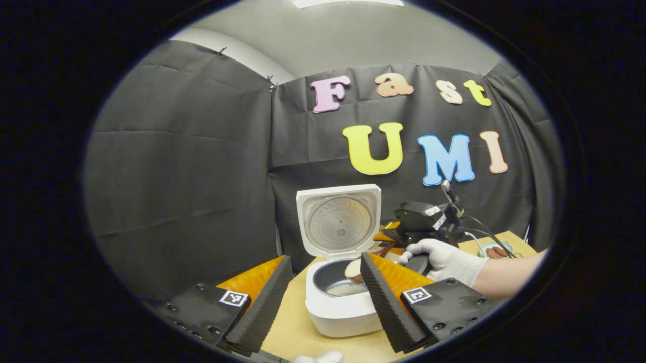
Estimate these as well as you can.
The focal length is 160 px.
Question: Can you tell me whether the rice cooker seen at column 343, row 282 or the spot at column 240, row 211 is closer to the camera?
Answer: the rice cooker seen at column 343, row 282

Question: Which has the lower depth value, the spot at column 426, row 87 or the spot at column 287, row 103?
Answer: the spot at column 426, row 87

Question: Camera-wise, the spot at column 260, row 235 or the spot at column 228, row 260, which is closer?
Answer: the spot at column 228, row 260

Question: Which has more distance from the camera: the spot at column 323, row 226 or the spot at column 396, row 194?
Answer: the spot at column 396, row 194

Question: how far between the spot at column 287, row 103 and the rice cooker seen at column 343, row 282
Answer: 1276 mm

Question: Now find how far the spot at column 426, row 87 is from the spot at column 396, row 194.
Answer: 859 mm

